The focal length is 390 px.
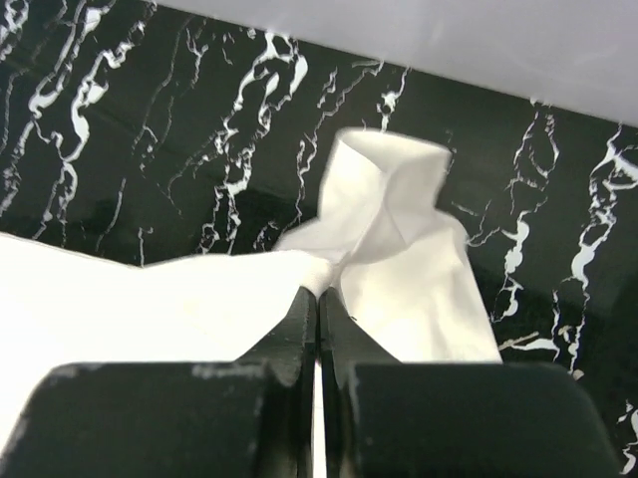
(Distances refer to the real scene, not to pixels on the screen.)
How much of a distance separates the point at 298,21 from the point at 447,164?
0.13 meters

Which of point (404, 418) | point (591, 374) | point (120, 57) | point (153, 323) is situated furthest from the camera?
point (120, 57)

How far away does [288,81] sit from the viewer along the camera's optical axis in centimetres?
25.3

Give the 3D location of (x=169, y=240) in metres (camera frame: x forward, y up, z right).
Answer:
(0.257, 0.002, -0.101)

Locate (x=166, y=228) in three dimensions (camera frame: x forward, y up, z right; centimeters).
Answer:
(25.9, 1.0, -10.4)

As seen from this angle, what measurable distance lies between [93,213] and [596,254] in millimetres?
315

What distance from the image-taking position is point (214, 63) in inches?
10.51

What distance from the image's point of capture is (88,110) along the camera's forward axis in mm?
286

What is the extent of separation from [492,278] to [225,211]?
165 millimetres

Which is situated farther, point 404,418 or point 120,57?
point 120,57

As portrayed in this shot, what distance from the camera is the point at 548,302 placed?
0.20 metres

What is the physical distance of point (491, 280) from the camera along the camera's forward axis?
0.696 ft

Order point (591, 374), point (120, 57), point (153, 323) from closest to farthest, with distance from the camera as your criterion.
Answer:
point (591, 374), point (153, 323), point (120, 57)

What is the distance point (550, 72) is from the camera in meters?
0.19

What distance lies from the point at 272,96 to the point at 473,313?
0.594 ft

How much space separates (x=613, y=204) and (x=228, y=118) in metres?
0.23

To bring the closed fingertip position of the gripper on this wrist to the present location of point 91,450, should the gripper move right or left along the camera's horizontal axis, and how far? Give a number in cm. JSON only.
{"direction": "left", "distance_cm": 1.6}

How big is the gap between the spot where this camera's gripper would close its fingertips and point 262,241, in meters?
0.10

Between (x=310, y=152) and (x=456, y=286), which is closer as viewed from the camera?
(x=456, y=286)

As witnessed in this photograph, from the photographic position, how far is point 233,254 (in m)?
0.25

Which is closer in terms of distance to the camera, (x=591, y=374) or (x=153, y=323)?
(x=591, y=374)

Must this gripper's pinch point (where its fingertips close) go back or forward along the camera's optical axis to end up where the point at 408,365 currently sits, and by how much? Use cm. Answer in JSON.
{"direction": "back", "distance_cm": 11.5}

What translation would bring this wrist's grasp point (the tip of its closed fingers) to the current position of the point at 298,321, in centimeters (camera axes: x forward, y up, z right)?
(-4.4, -0.2, -0.5)

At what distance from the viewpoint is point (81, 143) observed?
0.28 m

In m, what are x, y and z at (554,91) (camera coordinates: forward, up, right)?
(0.206, 0.081, 0.123)

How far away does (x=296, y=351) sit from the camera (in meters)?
0.09

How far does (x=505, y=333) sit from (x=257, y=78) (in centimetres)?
21.8
